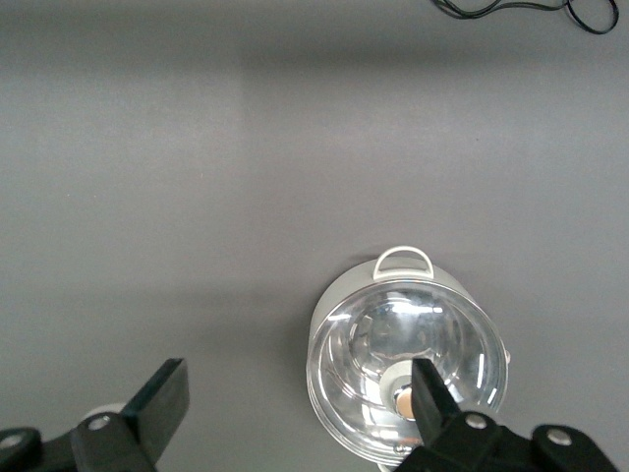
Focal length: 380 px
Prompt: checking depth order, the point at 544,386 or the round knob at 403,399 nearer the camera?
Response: the round knob at 403,399

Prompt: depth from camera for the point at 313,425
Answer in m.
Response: 0.616 metres

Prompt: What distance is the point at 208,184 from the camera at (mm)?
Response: 566 millimetres

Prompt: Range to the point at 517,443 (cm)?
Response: 10.3 centimetres

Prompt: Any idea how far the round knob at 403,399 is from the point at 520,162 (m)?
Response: 0.371 metres

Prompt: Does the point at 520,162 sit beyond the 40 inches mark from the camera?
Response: no

